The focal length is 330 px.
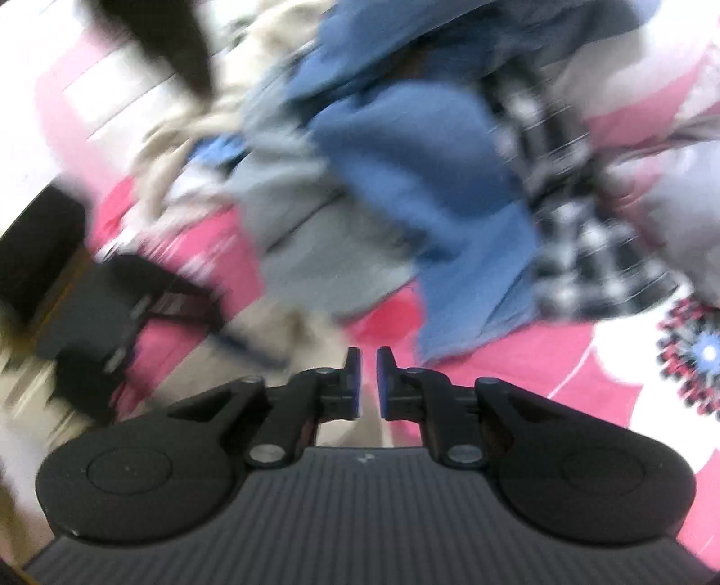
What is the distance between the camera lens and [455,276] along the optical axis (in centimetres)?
29.3

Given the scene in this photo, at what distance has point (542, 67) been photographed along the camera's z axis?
194 mm

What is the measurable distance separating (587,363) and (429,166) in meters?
0.196

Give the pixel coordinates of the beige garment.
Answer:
(310, 329)

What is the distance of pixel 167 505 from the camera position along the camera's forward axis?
40mm

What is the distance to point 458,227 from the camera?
11.07 inches

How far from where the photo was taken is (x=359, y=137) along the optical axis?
0.805 feet

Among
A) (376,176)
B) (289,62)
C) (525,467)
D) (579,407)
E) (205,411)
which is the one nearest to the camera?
(525,467)

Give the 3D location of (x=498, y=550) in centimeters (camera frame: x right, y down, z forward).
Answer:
(1.9, 3.8, 3.6)

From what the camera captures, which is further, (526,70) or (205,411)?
(526,70)

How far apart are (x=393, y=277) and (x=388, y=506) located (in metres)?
0.274

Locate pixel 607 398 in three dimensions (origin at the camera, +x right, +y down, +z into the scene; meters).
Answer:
(0.176, 0.078, 0.191)

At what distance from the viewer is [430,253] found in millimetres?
298

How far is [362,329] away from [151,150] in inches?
20.83

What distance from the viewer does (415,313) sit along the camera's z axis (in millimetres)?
294

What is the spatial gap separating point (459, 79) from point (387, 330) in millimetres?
225

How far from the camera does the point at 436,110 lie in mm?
227

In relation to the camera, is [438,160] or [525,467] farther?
[438,160]
